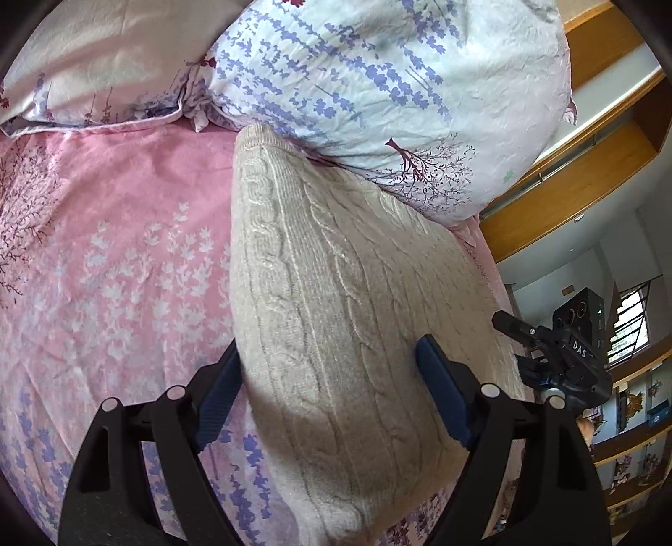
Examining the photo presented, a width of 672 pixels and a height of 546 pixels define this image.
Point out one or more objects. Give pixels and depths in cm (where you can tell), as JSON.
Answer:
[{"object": "wooden headboard", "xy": [588, 168]}, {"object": "folded cream cable-knit sweater", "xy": [337, 303]}, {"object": "pale floral pillow", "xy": [378, 84], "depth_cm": 13.7}, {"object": "barred window", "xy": [629, 324]}, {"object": "pink bedsheet", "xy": [117, 252], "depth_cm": 9.0}]

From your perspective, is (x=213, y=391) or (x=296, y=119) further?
(x=296, y=119)

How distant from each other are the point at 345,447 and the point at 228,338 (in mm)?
72

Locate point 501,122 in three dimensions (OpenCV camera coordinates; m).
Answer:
(0.156, -0.142, 0.173)

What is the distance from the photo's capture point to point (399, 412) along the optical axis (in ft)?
0.32

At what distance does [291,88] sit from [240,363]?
158 millimetres

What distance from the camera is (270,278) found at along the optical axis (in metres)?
0.10

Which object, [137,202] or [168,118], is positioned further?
[168,118]

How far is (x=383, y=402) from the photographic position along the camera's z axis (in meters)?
0.09

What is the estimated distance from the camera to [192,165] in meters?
0.14

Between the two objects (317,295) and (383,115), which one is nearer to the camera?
(317,295)

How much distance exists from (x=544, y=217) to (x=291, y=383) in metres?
1.63

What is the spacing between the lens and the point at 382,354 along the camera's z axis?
0.351 ft

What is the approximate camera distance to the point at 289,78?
12.4 cm

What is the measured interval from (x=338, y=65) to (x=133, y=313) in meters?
0.18

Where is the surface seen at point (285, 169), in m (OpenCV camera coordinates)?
(-0.028, -0.060, 0.139)

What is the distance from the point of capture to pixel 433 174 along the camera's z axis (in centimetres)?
21.8

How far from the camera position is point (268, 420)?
0.08m
